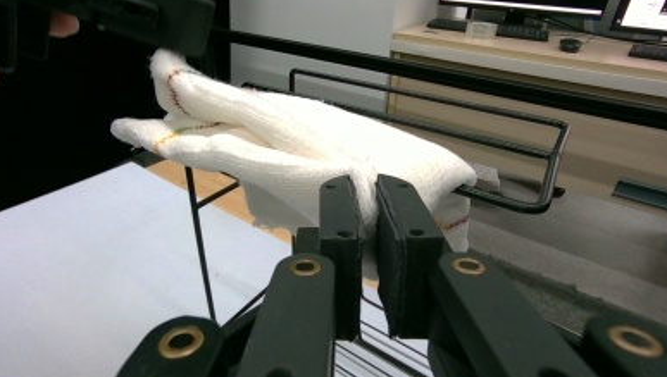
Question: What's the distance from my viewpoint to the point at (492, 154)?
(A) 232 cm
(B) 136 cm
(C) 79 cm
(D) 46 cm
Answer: B

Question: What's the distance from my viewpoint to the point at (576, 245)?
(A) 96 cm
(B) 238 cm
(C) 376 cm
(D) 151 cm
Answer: D

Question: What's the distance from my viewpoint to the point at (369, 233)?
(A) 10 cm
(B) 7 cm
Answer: A

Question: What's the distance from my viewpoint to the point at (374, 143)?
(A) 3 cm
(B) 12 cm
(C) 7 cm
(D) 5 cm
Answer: B

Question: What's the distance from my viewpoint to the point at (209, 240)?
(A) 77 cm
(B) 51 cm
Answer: B

